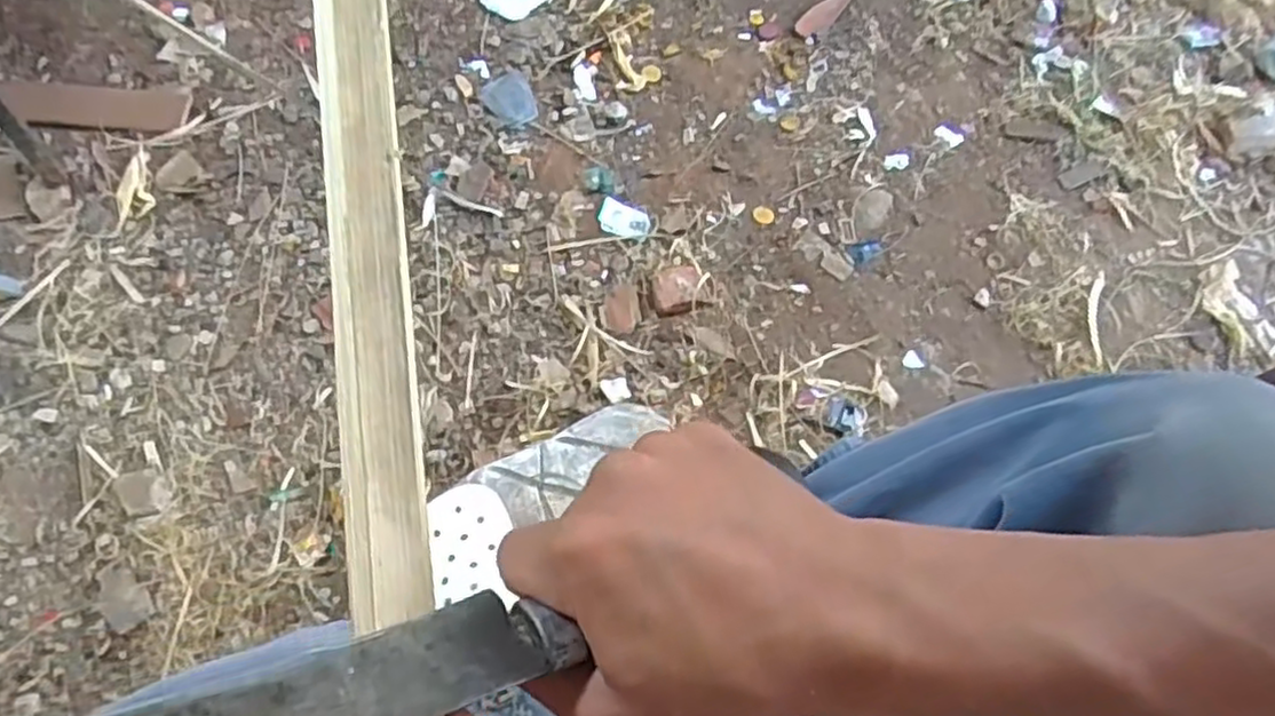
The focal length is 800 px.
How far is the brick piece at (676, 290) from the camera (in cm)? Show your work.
Endpoints: (676, 265), (676, 314)
Real size: about 8.0 cm
Size in the image = 314 - 265 = 49 px
Distance from the camera = focal length * real size / size in the image = 800 * 8.0 / 49 = 130.6 cm
